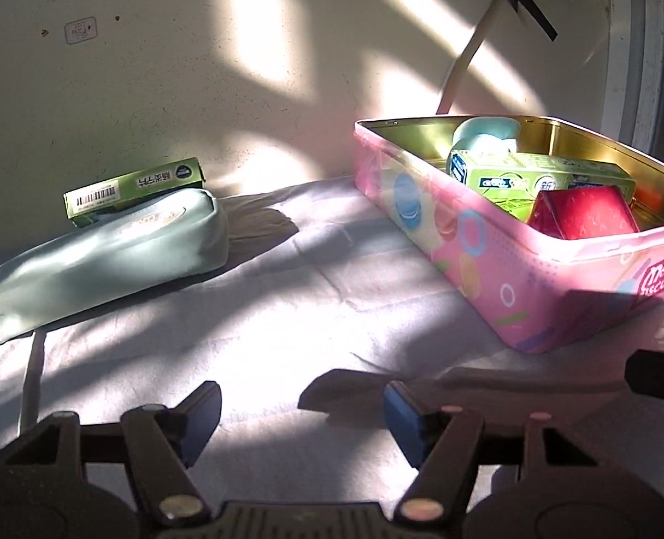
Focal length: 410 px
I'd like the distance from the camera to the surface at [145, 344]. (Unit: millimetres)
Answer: Roughly 230 mm.
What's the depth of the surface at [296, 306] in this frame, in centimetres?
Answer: Roughly 25.8 cm.
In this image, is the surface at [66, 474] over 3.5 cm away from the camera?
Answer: Yes.
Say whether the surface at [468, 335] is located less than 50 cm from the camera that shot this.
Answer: Yes.
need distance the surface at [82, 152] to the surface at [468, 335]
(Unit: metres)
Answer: Roughly 0.399 m.
